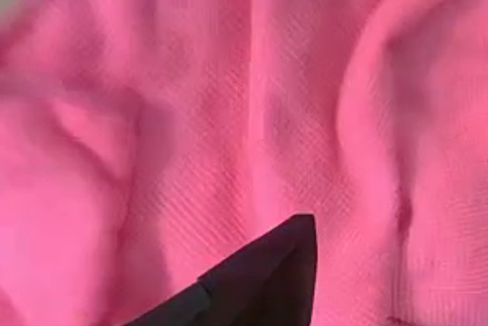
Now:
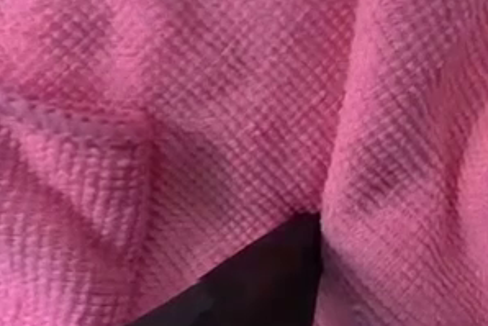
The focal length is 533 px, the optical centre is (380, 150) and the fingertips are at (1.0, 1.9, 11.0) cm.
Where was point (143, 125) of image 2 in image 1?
[129, 99]
